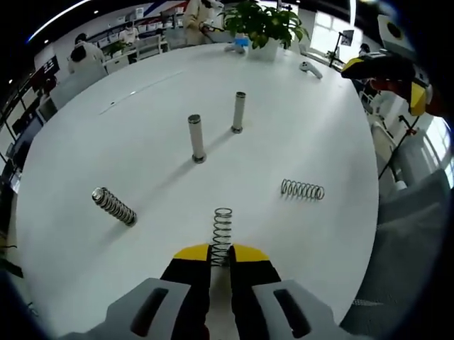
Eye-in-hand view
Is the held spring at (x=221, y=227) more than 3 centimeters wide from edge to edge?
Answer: no
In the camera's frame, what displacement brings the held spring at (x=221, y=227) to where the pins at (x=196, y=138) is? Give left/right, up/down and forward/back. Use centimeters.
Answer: left: 2.5 centimeters, up: 8.4 centimeters, forward: 1.1 centimeters
